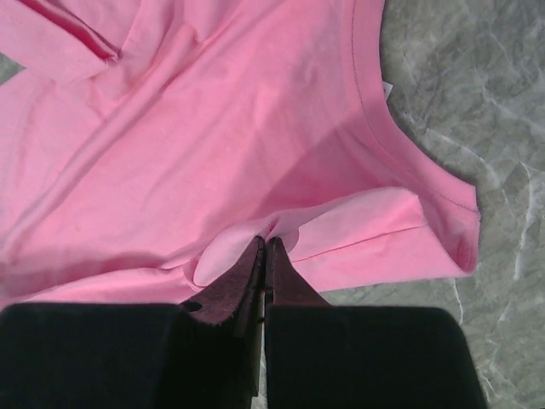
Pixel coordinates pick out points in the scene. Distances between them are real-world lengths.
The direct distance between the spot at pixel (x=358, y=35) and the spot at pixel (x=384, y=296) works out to 216 mm.
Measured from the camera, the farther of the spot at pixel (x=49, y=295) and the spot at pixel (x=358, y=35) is the spot at pixel (x=49, y=295).
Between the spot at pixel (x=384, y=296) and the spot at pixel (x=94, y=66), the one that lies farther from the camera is the spot at pixel (x=384, y=296).
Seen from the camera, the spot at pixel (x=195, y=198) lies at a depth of 314 mm.
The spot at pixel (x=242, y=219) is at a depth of 309 mm.
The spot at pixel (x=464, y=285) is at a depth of 274 mm.
